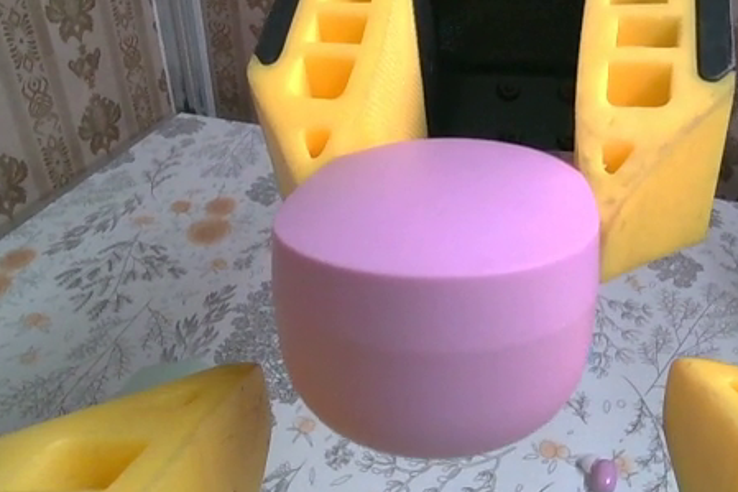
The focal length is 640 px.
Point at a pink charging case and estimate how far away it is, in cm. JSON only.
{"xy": [438, 260], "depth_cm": 6.2}
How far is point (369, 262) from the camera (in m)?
0.06
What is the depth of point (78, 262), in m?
0.56
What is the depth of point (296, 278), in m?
0.07
